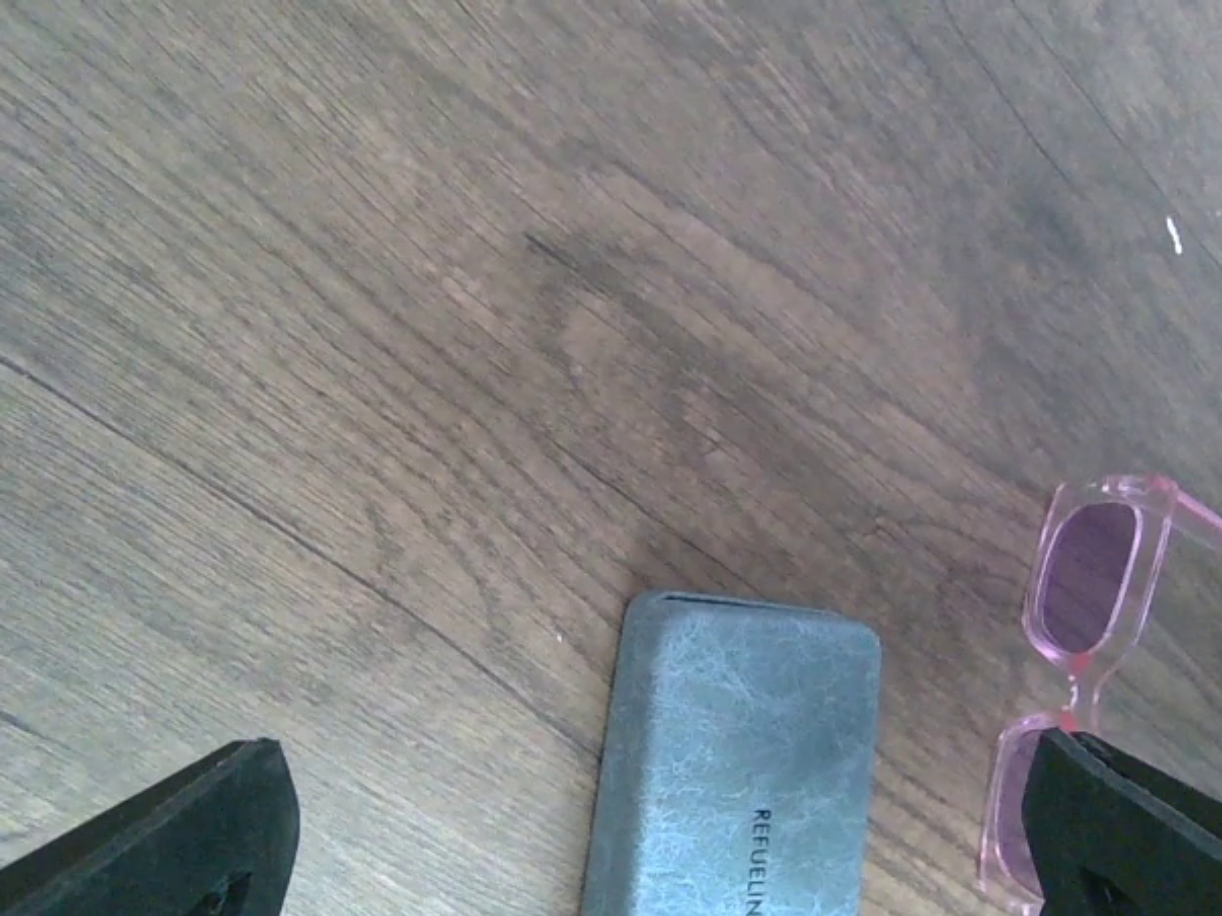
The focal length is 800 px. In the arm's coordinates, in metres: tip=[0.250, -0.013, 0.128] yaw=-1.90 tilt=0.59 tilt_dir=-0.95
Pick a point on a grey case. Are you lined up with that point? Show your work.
Grey case: pixel (732, 805)
Where the gripper would land: (494, 645)
Offset right in the image ≈ 0.052 m
Offset up in the image ≈ -0.038 m
Image right, in the arm's axes = (cos(yaw), sin(yaw)) = (cos(-1.90), sin(-1.90)) = (-0.323, -0.946)
Image up, in the arm's axes = (-sin(yaw), cos(yaw)) = (0.946, -0.323)
Move = offset right × image right + offset up × image up = 0.052 × (-0.323, -0.946) + (-0.038) × (0.946, -0.323) = (-0.053, -0.037) m
Target = tip + move = (0.250, -0.013) + (-0.053, -0.037) = (0.197, -0.050) m
Distance to move = √((-0.053)² + (-0.037)²) = 0.065 m
Lined up (within 0.02 m)? 0.065 ≥ 0.02, so no
